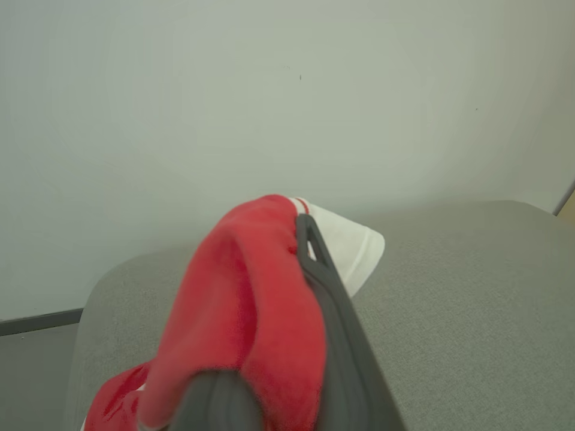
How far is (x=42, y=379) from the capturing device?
2.144ft

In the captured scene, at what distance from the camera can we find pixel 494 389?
32.2 cm

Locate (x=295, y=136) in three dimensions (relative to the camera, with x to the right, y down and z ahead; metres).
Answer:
(0.017, -0.165, 0.634)

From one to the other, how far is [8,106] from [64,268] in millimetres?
345

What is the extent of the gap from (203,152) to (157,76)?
0.152 metres

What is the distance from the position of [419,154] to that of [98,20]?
0.688m

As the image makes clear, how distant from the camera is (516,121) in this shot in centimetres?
77.1

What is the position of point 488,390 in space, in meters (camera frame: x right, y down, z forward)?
(0.226, 0.197, 0.320)

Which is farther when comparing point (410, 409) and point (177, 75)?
point (177, 75)

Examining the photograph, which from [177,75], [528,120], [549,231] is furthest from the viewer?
[528,120]

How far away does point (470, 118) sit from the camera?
72.5 centimetres

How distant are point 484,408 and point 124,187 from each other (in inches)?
26.01

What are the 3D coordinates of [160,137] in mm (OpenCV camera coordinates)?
(-238, -147, 558)

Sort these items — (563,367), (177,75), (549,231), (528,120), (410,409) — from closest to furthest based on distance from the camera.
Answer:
(410,409), (563,367), (177,75), (549,231), (528,120)

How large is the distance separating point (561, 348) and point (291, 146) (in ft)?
1.788

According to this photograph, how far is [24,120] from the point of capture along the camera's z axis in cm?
47.4

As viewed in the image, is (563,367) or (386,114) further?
(386,114)

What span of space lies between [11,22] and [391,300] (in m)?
0.682

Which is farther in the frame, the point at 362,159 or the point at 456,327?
the point at 362,159

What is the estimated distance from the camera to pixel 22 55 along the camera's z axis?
433 millimetres

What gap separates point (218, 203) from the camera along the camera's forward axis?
66.5cm

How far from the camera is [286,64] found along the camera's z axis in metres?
0.556

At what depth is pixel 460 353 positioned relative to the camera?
358 millimetres
